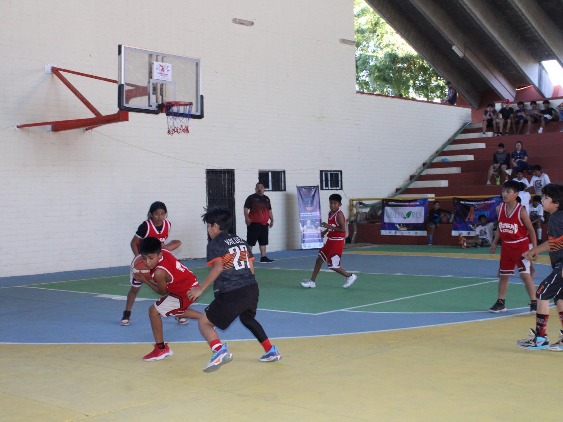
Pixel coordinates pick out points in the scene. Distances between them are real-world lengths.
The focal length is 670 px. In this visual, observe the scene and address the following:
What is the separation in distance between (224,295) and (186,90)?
9445 millimetres

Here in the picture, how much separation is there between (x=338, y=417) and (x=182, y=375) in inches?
74.4

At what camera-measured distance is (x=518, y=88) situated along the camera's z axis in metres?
31.0

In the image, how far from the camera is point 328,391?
18.2 feet

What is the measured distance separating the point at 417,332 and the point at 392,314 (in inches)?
52.4

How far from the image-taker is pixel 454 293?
37.4ft

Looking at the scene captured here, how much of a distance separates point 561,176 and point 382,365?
712 inches

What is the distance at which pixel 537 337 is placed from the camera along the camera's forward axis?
7005mm

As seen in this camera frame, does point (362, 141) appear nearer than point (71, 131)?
No

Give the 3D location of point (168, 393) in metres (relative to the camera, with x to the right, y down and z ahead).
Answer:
(-0.95, 1.53, 5.59)

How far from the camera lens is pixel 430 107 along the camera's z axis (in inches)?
1061

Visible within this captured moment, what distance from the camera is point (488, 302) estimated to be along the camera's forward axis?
34.0 feet

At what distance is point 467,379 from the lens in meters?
5.83

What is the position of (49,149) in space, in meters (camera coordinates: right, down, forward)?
(-5.58, -1.48, 16.02)

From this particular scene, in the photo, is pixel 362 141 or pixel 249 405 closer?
pixel 249 405

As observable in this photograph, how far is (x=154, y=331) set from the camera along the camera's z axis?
6842 mm

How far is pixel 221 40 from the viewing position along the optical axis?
19597 mm

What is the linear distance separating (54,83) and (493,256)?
11.9 meters

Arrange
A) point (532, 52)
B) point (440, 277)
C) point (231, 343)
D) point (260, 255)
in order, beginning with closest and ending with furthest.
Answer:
1. point (231, 343)
2. point (440, 277)
3. point (260, 255)
4. point (532, 52)

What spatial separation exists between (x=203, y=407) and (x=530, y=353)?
3.55 m

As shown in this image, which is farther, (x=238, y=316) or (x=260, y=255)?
(x=260, y=255)

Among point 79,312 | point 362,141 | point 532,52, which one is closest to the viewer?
point 79,312

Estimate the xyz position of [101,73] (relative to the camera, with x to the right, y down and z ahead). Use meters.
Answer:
(-4.59, -3.50, 17.00)
